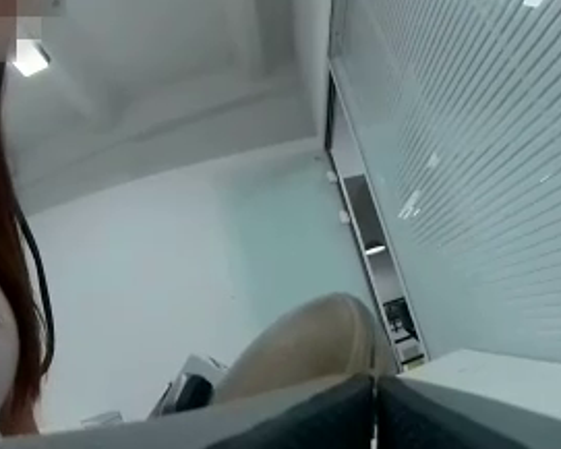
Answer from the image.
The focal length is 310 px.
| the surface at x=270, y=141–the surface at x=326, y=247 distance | 3 ft |
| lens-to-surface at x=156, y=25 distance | 8 ft |
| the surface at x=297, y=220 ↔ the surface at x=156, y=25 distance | 7 ft |
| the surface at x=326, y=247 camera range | 7 ft |
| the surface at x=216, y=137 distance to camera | 9 ft |
